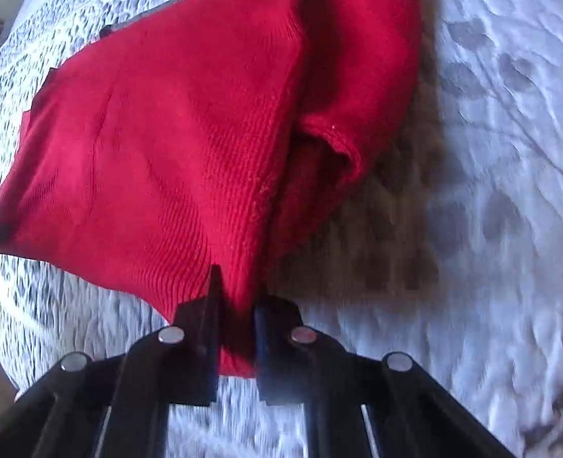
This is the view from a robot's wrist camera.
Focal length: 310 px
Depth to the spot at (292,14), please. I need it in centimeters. 14.8 cm
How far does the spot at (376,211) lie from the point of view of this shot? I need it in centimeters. 15.1 cm
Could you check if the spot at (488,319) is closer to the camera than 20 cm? yes
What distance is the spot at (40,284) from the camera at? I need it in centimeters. 28.7 cm
